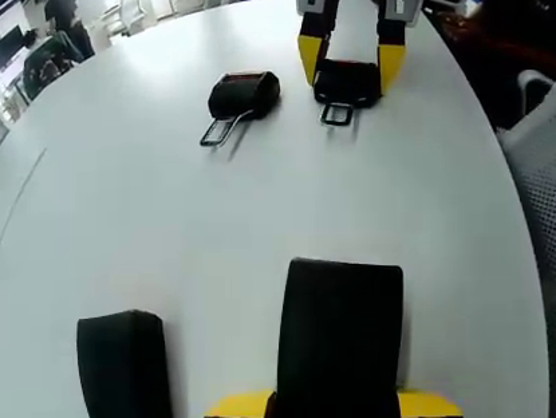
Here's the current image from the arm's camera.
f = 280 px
I want to know how far the surface at (393, 70) is from the camera. (Unit: cm)
Answer: 20.0 cm
In this picture, how far from the camera is the surface at (440, 89), in cm?
Answer: 21.9 cm
Calculate the distance from the surface at (315, 26) to the surface at (513, 275). (Unit: cm)
Answer: 23.5 cm
Checking: how far is the surface at (315, 26) from my camera right now, in cm?
Answer: 20.2 cm
